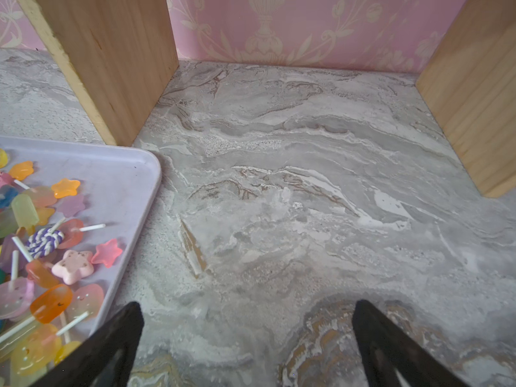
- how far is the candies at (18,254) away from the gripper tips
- Approximately 17.3 centimeters.
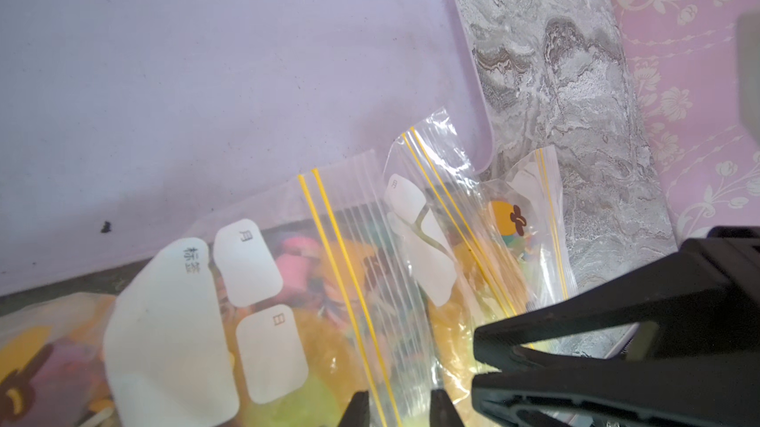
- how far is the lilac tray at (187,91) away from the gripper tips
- Approximately 17.3 centimeters.
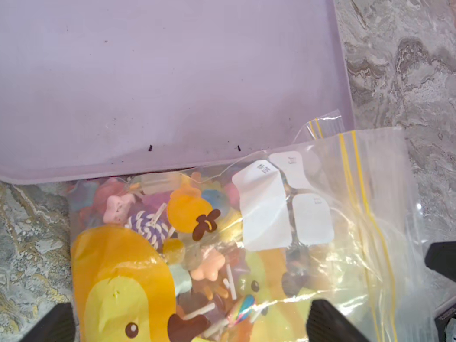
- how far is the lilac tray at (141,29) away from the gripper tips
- Approximately 21.4 centimeters.
